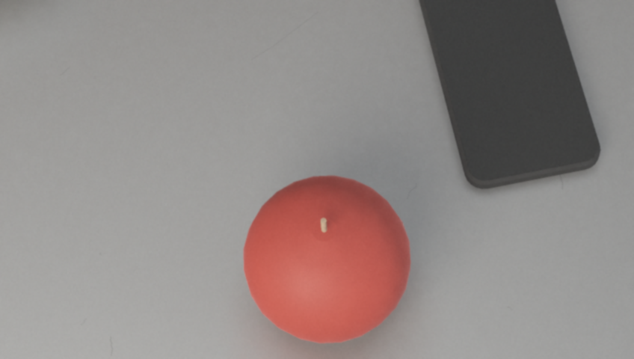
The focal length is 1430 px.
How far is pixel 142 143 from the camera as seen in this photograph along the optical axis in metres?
0.739

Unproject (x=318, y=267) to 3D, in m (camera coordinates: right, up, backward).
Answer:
(0.001, -0.039, -0.633)

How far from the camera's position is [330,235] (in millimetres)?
636

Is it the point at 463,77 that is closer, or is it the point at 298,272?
the point at 298,272

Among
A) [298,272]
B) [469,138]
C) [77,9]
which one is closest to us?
[298,272]

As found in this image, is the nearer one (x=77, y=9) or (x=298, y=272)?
(x=298, y=272)

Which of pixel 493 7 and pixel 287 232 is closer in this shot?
pixel 287 232

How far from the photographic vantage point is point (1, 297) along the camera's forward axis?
70.8cm

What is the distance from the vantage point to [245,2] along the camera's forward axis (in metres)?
0.772

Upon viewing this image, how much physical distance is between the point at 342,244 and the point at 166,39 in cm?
18.9

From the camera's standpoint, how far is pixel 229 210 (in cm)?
72.2

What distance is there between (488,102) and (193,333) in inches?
7.47

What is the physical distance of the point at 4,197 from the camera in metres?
0.730

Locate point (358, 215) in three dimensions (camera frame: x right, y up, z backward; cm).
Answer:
(1.9, -1.6, -64.2)

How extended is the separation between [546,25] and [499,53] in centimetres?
3.0

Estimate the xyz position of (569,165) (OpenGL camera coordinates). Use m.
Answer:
(0.126, 0.007, -0.716)

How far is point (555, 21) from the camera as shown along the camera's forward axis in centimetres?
75.0

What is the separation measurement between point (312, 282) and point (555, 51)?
20.0 cm

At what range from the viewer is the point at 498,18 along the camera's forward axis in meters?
0.752

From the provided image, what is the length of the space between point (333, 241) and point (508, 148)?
130 millimetres

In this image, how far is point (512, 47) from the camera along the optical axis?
74.5cm

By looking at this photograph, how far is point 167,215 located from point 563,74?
0.704 ft

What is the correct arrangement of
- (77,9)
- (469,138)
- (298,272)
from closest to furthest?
(298,272)
(469,138)
(77,9)
